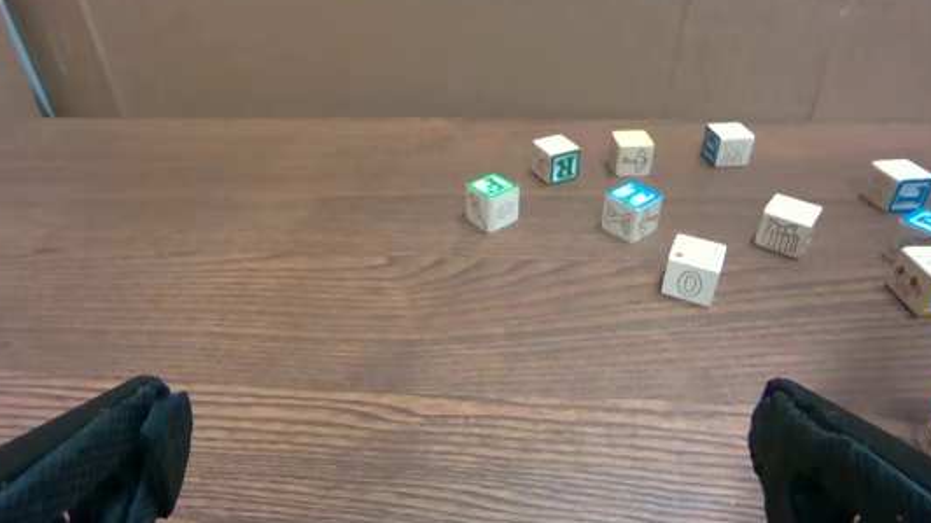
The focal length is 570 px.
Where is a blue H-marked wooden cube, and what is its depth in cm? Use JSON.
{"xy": [730, 139], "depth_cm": 48.6}
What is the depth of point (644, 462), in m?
0.264
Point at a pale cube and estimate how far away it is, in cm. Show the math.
Position in the image: (695, 263)
Endpoints: (686, 299), (701, 240)
Size in the image = √((701 − 686)² + (299 − 240)²) = 61 px
Physical size ≈ 3.8 cm
Depth = focal length × physical size ÷ size in the image = 570 × 3.8 ÷ 61 = 35.5 cm
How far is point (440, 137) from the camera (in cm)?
57.3
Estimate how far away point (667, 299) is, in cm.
35.9
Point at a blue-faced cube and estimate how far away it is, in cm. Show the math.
Position in the image: (632, 200)
Endpoints: (603, 205), (658, 218)
Size in the image = √((658 − 603)² + (218 − 205)²) = 57 px
Physical size ≈ 3.9 cm
Depth = focal length × physical size ÷ size in the image = 570 × 3.9 ÷ 57 = 39.0 cm
